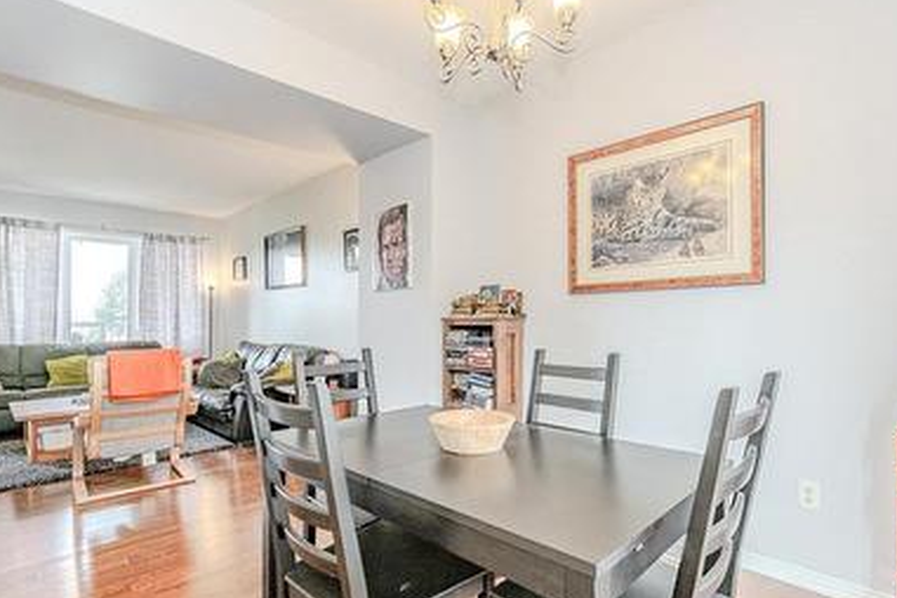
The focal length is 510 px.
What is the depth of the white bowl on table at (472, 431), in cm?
147.6
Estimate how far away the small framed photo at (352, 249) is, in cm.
466.4
